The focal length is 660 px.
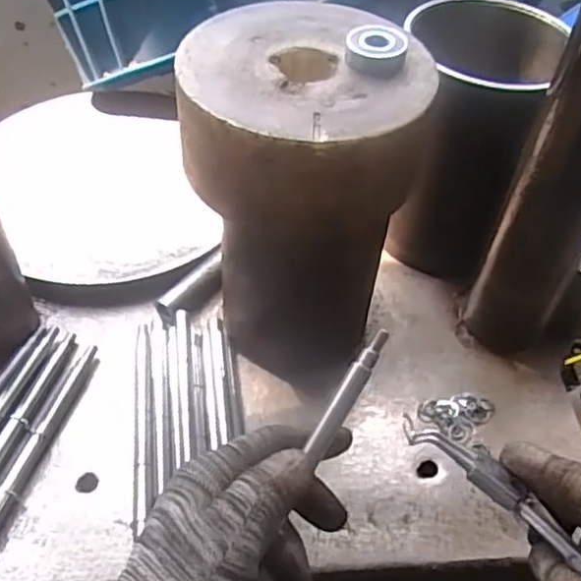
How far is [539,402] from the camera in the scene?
48.8 centimetres

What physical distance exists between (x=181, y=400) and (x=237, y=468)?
0.476 ft

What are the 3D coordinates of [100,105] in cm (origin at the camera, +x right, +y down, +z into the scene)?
(-19.4, -18.9, 67.4)

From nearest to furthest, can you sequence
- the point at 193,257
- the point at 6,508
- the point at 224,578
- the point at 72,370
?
1. the point at 224,578
2. the point at 6,508
3. the point at 72,370
4. the point at 193,257

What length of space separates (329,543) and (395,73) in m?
0.284

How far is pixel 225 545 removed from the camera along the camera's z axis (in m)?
0.282

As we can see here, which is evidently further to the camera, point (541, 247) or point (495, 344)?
point (495, 344)

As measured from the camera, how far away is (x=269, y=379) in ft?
1.611

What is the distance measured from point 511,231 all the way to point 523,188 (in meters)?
0.035

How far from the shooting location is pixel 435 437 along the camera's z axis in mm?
337

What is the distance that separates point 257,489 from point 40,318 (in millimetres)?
284

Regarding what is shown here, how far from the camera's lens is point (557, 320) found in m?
0.504

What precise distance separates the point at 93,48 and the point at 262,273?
35.3 cm

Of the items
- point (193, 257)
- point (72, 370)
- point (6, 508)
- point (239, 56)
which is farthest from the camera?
point (193, 257)

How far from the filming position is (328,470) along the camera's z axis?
0.447m

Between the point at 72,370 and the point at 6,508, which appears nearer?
the point at 6,508

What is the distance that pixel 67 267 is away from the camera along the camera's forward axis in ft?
1.711

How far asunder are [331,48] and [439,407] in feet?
0.847

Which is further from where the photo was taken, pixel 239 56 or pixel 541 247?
pixel 541 247

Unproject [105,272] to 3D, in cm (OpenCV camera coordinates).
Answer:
(-14.6, -1.4, 52.5)

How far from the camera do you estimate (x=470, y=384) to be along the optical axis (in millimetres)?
495

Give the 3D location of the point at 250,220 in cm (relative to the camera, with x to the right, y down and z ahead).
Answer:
(-2.3, -4.0, 38.0)

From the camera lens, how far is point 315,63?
1.275ft
